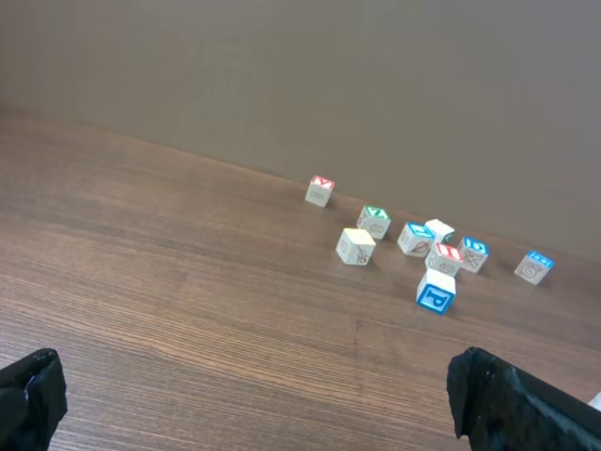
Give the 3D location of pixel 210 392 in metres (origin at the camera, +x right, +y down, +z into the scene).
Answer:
(-0.062, 0.116, 0.276)

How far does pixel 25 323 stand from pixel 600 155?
0.722 meters

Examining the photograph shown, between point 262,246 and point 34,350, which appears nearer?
point 34,350

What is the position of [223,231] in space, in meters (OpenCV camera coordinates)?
(-0.088, 0.006, 0.455)

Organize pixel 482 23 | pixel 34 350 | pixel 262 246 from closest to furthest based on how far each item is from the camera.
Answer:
pixel 34 350, pixel 262 246, pixel 482 23

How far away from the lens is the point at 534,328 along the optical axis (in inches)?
18.34

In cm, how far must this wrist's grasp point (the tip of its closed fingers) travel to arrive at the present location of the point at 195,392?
20.4

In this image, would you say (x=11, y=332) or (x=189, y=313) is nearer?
(x=11, y=332)

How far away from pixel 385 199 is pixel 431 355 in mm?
315

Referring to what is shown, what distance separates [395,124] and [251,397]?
44.2 cm

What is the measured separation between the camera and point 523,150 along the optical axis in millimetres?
607

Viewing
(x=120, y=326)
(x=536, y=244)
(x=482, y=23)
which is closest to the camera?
(x=120, y=326)

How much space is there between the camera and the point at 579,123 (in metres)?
0.586

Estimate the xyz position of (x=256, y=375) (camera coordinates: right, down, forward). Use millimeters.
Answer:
(-33, 111, 300)

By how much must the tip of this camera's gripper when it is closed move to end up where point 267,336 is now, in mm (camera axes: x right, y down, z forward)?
(-19, 58, 242)

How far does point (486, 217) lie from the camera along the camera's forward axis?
2.162ft

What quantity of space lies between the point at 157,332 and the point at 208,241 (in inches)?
5.63

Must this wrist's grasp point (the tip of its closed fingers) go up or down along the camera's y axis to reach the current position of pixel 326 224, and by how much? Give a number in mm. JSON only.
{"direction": "up", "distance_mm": 35}

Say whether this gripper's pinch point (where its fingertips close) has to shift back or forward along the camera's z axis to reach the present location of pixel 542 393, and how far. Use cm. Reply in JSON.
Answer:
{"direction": "back", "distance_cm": 2.1}

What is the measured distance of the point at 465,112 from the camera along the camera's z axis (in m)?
0.582

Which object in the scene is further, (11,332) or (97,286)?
(97,286)

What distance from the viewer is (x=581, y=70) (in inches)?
21.77

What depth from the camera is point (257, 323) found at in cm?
34.7

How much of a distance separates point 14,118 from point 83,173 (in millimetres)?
195

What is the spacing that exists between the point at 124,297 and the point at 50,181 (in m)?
0.215

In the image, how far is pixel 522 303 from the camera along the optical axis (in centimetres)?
50.8

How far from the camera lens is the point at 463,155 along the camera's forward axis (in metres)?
0.613
